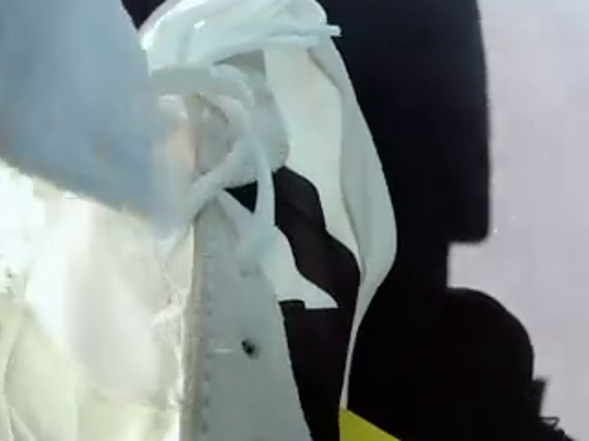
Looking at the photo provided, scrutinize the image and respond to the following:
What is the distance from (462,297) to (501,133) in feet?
0.258

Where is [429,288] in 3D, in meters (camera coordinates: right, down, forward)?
(0.056, 0.028, 0.152)

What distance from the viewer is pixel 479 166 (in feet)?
0.520

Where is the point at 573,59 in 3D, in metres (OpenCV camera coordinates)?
(0.149, -0.095, 0.161)

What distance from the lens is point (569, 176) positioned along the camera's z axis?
0.150m

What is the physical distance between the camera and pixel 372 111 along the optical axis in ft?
0.561

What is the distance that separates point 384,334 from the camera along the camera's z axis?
0.498 ft

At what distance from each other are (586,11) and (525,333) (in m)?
0.200

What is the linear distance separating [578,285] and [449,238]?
0.068 meters

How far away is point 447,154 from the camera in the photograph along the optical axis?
162mm

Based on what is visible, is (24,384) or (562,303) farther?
(24,384)

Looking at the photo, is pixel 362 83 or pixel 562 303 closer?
pixel 562 303

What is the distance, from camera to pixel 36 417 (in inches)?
6.48

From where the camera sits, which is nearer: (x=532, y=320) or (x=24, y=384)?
(x=532, y=320)

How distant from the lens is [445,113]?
16.5cm

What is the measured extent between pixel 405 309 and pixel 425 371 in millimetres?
28

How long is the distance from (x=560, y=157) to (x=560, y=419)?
12.4cm

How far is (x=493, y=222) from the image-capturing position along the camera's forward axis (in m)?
0.153

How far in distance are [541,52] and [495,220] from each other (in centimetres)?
10.3

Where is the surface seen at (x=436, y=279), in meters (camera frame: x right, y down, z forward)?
(0.059, 0.024, 0.153)

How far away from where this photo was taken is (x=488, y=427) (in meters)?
0.136
